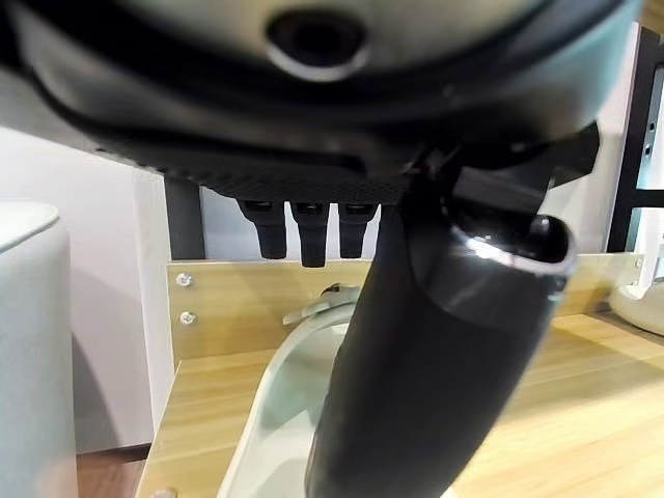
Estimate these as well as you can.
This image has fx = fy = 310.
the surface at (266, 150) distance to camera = 0.059 metres
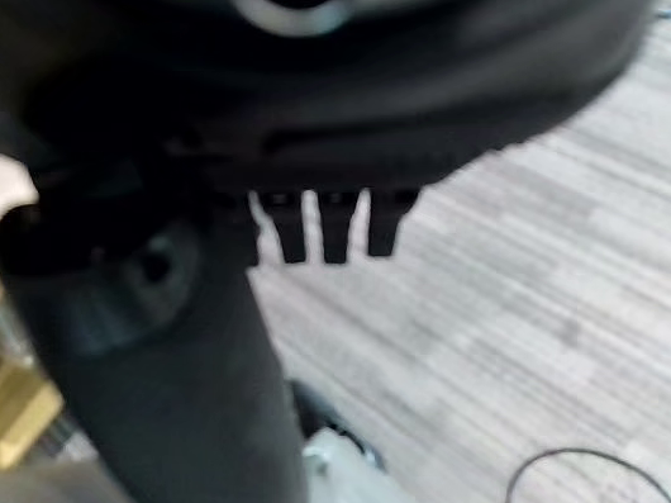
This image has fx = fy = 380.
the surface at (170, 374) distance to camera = 0.068 metres
